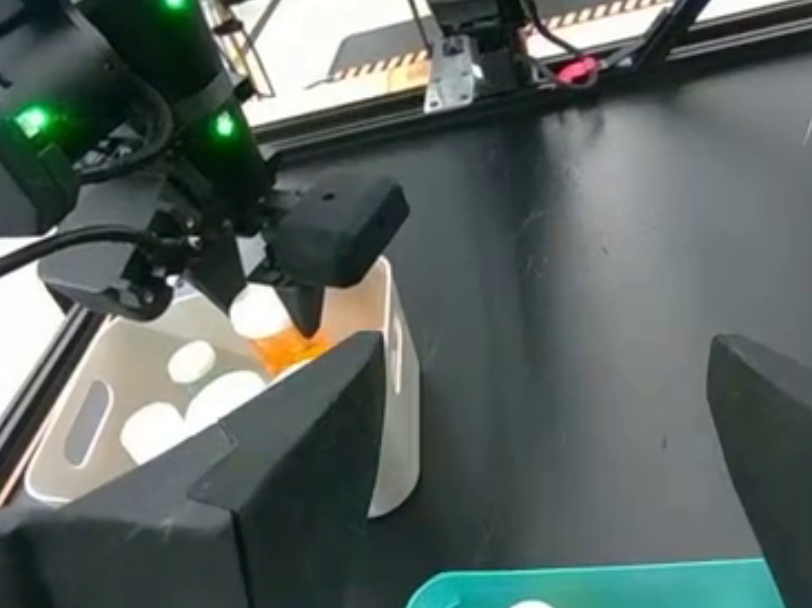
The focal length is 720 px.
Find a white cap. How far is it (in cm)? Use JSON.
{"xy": [151, 431], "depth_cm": 40.7}
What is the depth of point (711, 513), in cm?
35.6
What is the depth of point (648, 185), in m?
0.57
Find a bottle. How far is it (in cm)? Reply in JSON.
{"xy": [285, 349], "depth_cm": 39.6}
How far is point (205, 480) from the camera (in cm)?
6.2
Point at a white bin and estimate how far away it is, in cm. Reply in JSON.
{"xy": [120, 382], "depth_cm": 44.9}
